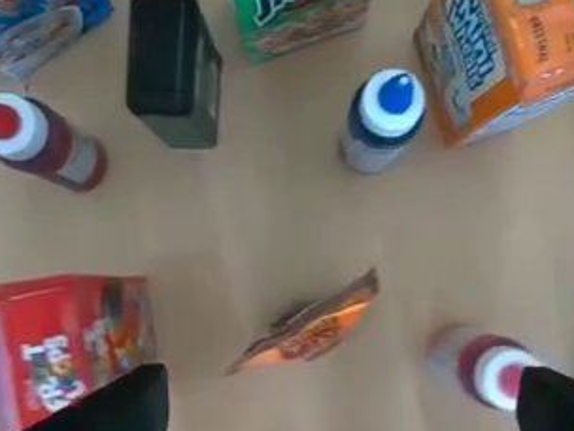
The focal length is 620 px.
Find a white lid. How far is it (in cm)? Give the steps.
Location: (393, 91)
Edge pixels: (392, 68), (392, 137)
Apparent size = 137 − 68 = 69 px
Actual size ≈ 2.9 cm
Distance = focal length × actual size ÷ apparent size = 620 × 2.9 ÷ 69 = 26.1 cm
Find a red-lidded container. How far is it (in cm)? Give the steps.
Location: (480, 360)
Edge pixels: (463, 390), (495, 336)
Apparent size = √((495 − 463)² + (390 − 336)²) = 63 px
Actual size ≈ 2.9 cm
Distance = focal length × actual size ÷ apparent size = 620 × 2.9 ÷ 63 = 28.5 cm
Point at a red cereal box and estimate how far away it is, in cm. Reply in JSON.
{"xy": [70, 337], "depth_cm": 24.1}
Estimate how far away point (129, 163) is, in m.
0.36
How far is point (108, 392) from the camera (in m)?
0.09
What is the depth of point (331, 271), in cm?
36.5
